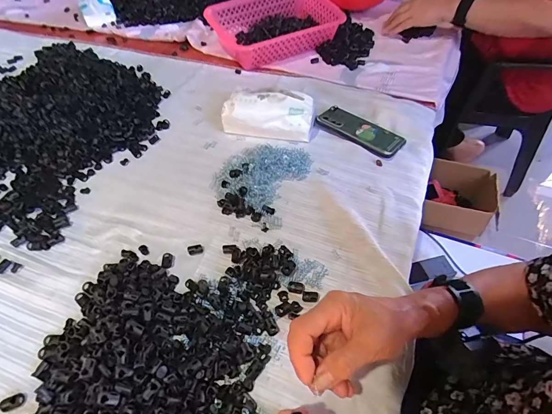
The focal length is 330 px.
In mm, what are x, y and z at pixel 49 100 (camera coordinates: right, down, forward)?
(-424, -199, 613)

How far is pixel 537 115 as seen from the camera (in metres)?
0.96

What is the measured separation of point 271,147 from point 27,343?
445 millimetres

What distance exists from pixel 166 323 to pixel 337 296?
0.709 ft

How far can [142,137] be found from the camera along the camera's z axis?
2.026ft

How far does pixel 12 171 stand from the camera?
0.58 meters

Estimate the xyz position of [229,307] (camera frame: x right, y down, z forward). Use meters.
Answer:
(-0.057, 0.124, 0.404)

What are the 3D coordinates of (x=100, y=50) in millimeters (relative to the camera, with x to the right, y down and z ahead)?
(-453, -404, 846)

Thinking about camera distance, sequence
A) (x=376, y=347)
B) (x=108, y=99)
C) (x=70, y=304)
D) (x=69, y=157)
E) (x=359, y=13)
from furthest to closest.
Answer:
(x=359, y=13)
(x=108, y=99)
(x=69, y=157)
(x=70, y=304)
(x=376, y=347)

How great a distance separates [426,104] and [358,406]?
589 mm

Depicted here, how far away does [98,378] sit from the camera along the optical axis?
1.116 ft

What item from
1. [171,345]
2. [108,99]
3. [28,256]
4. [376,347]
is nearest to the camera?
[376,347]

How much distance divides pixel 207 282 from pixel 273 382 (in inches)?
5.80

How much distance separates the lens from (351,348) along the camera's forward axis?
10.42 inches

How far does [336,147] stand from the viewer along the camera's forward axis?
0.60 m

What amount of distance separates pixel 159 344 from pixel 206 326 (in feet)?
0.20

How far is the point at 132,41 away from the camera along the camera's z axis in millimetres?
869

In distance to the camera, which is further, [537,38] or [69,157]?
[537,38]

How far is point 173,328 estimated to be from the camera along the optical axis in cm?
39.2

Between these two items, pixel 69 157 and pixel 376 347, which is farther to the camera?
pixel 69 157

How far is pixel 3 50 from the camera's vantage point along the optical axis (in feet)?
2.82

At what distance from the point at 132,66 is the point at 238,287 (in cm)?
63.4

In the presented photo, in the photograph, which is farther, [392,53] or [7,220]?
[392,53]
